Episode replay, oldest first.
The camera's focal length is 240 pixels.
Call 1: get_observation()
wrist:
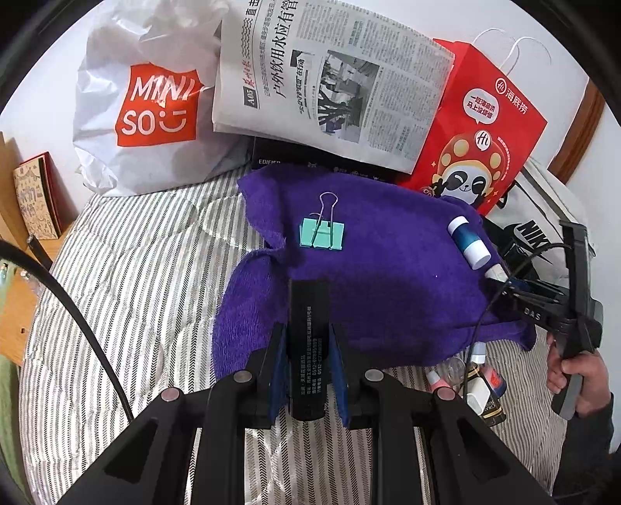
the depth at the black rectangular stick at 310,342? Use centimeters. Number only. 11.1
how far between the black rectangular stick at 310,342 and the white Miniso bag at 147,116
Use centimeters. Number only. 22.5
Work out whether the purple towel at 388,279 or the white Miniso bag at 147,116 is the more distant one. purple towel
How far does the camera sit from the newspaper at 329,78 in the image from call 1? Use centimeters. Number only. 19.2
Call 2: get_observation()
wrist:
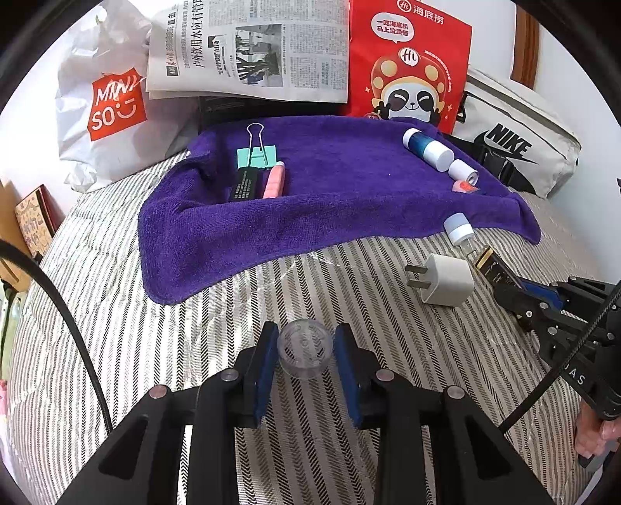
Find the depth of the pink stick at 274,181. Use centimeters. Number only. 18.9
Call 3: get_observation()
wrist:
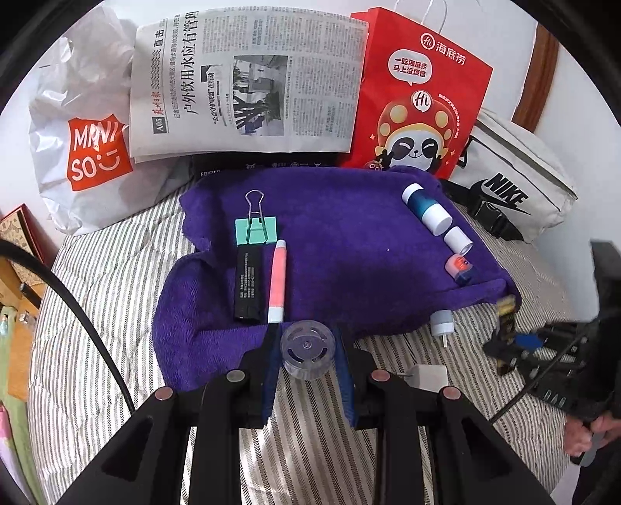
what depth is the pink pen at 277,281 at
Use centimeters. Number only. 19.7
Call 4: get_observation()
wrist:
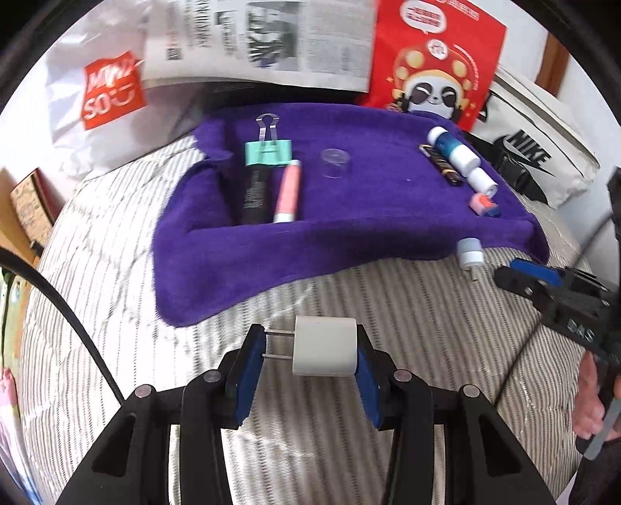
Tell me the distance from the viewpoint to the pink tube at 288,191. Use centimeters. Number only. 17.3
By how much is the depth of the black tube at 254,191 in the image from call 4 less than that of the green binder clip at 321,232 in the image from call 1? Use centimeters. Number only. 5.1
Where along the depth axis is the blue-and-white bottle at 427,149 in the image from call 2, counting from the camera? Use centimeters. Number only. 25.4
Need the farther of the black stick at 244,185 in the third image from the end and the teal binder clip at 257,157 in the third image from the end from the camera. teal binder clip
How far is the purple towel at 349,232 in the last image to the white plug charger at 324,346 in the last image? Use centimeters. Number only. 6.9
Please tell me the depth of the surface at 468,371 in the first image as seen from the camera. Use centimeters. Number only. 17.4
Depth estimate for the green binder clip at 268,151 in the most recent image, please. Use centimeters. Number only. 20.6
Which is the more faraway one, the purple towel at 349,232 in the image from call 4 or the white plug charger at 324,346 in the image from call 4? purple towel
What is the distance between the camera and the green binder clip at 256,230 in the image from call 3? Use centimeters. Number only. 23.3
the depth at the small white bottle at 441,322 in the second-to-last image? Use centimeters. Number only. 18.8
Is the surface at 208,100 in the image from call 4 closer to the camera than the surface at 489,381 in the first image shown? no
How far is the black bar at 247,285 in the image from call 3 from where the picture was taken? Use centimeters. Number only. 19.4
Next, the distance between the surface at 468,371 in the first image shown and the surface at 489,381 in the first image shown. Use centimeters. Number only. 3.2
